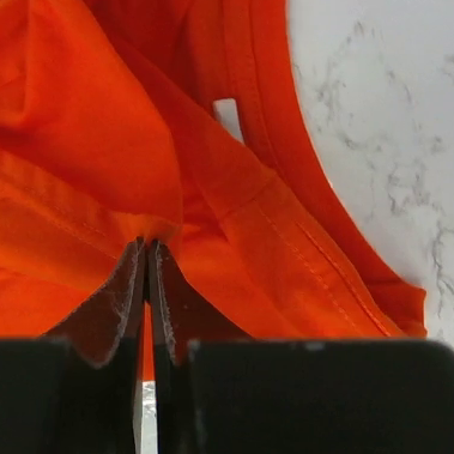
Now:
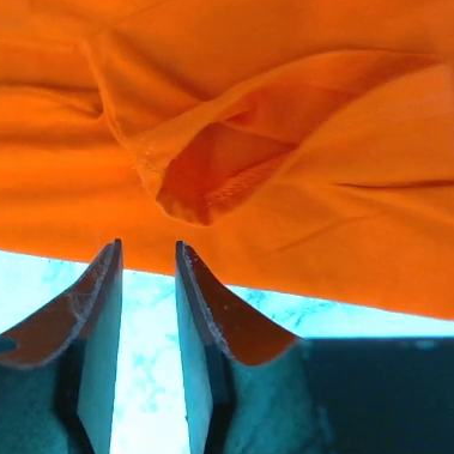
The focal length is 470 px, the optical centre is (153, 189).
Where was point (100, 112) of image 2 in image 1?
out of view
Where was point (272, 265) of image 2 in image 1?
hidden
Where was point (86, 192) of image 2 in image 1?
out of view
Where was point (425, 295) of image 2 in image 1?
hidden
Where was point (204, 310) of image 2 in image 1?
on the gripper
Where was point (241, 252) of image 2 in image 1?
hidden
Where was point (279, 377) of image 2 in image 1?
on the gripper
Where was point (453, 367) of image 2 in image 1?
on the gripper
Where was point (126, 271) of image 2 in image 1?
out of view
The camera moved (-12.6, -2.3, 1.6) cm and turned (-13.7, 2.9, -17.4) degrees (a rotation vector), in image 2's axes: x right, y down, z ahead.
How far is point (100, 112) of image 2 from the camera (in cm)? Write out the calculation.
In image 1: out of view, so can't triangulate
Estimated depth ≈ 23.4 cm
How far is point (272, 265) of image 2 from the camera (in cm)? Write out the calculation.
In image 1: hidden, so can't triangulate
Estimated depth ≈ 23.4 cm
